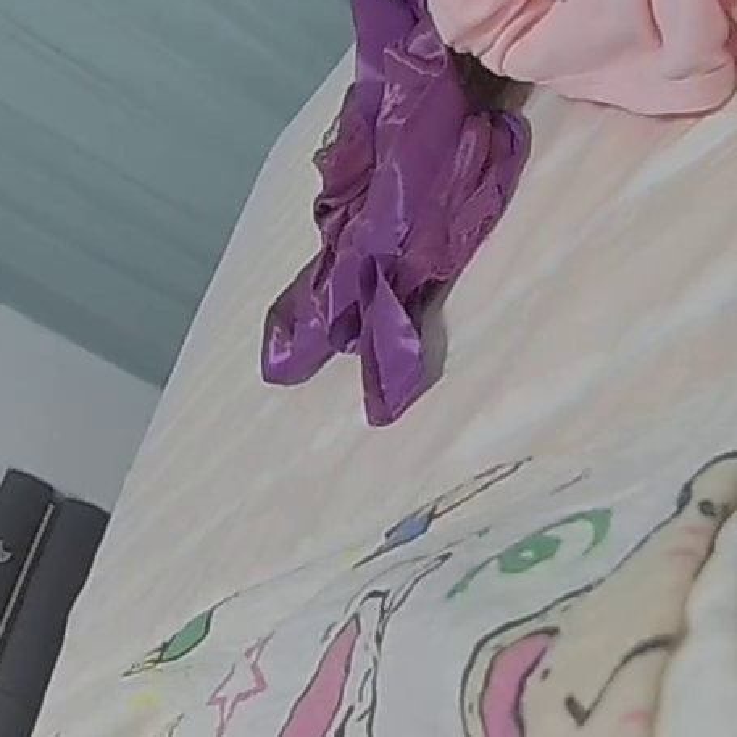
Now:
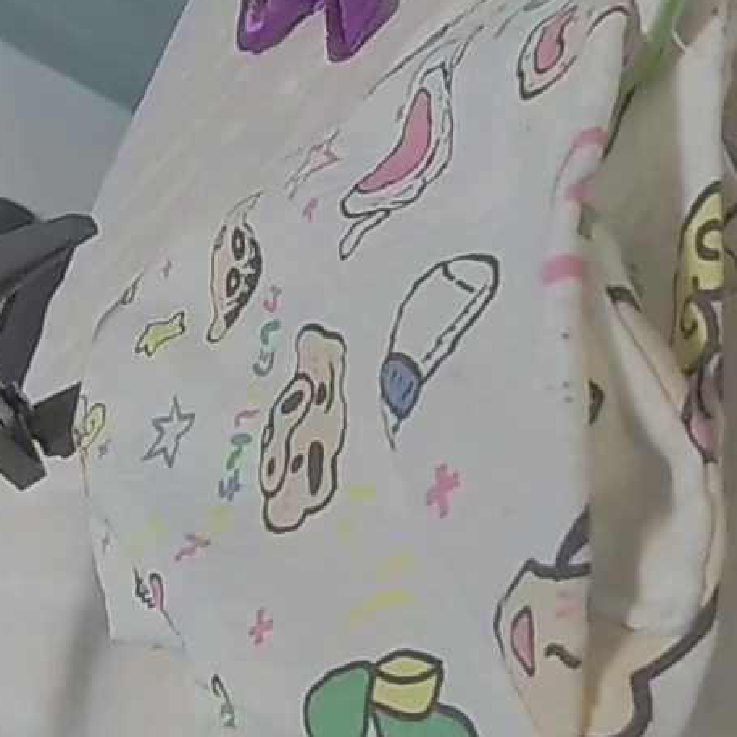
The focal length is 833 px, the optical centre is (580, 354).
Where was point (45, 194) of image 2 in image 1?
[69, 474]
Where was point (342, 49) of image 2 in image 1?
[382, 411]
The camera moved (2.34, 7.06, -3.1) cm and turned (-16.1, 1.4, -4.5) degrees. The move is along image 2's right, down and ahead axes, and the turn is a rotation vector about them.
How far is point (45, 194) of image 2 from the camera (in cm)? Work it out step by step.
In image 1: (69, 474)
Lens distortion: too large to triangulate
Depth ≈ 215.0 cm
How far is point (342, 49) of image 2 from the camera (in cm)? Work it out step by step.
In image 1: (382, 411)
Lens distortion: too large to triangulate
Depth ≈ 41.2 cm
